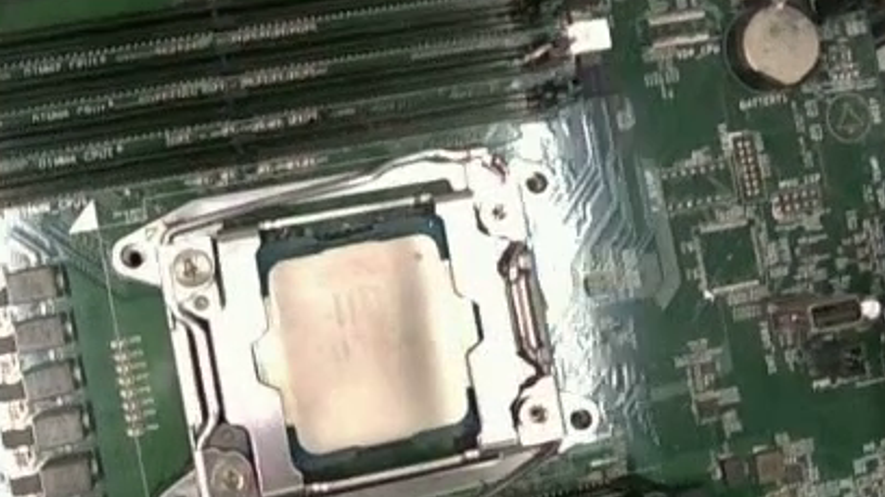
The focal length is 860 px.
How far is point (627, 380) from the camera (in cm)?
20.3
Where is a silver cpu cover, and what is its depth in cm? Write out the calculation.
Pixel: (358, 315)
Edges: (180, 379), (541, 304)
Size in the image = √((541 − 180)² + (379 − 304)²) = 369 px
Real size ≈ 8.2 cm
Distance from the camera = focal length × real size ÷ size in the image = 860 × 8.2 ÷ 369 = 19.1 cm
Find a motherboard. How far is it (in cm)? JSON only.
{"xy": [55, 300], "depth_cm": 18.6}
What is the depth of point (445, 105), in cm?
19.8
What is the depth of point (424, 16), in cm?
19.9
